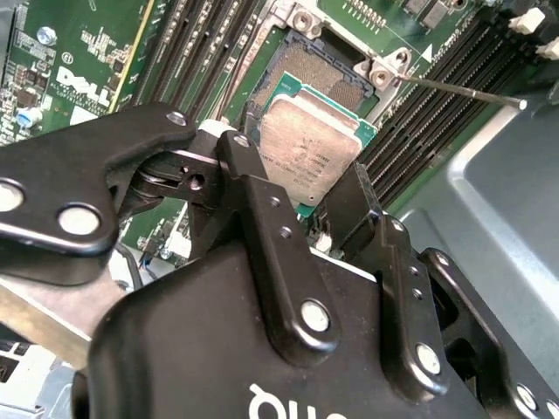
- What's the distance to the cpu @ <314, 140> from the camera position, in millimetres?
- Depth: 147 millimetres.
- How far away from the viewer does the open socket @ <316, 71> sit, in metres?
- 0.171 metres from the camera.
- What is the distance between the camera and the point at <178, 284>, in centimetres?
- Close to 6.5 centimetres.
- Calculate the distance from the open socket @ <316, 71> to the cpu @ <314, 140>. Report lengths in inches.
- Around 1.8 inches, point to point.
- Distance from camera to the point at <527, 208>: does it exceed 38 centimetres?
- nope
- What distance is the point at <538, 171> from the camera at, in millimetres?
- Somewhere near 157 millimetres.
